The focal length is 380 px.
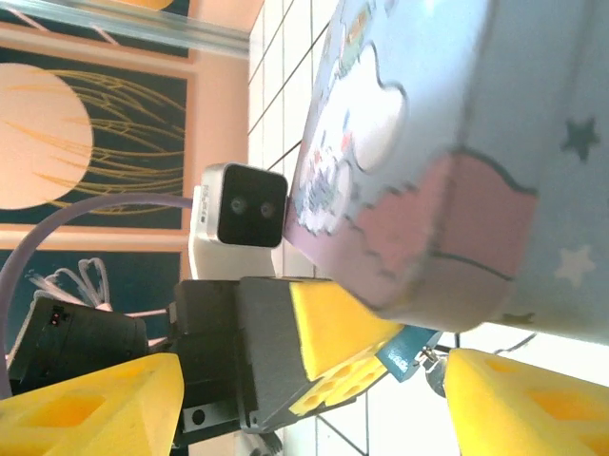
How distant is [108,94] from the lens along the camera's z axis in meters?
0.70

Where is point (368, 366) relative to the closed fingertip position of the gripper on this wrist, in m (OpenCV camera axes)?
(0.023, 0.018, 0.052)

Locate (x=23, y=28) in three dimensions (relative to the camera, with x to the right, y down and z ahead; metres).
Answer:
(-0.492, -0.356, 0.653)

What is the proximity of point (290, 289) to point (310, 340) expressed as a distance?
0.02 metres

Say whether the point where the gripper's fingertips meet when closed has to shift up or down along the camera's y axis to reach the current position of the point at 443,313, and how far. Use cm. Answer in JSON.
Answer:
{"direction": "up", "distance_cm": 2.1}

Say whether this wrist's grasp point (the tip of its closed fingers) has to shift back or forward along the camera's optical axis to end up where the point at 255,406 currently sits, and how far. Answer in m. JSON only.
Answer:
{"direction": "forward", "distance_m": 0.058}

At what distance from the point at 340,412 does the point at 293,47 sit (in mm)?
429

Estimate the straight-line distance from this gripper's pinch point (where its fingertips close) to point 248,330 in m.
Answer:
0.07

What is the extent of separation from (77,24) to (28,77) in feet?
0.43

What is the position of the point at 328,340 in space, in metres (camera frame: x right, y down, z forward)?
(0.008, 0.037, 0.128)

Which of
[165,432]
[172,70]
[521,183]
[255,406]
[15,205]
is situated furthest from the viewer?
[172,70]

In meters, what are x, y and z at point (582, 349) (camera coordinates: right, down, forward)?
(0.112, 0.047, 0.150)

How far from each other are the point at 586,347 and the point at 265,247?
15.0 centimetres

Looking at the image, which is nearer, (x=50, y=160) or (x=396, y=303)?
(x=396, y=303)

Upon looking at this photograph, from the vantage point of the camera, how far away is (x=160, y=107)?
0.73m

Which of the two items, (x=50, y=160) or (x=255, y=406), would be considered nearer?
(x=255, y=406)

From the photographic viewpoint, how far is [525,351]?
0.17 m

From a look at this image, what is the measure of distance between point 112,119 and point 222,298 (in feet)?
2.17

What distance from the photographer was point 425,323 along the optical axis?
0.219 feet

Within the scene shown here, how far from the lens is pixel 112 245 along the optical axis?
0.68m

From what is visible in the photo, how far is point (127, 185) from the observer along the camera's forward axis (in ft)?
2.28

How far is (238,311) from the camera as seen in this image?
0.554ft

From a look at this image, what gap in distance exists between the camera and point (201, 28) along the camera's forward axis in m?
0.74

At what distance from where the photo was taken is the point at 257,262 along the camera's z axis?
20.6 cm

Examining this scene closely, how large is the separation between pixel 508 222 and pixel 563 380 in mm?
38

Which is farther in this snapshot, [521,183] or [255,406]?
[255,406]

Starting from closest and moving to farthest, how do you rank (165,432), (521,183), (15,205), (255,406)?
1. (521,183)
2. (165,432)
3. (255,406)
4. (15,205)
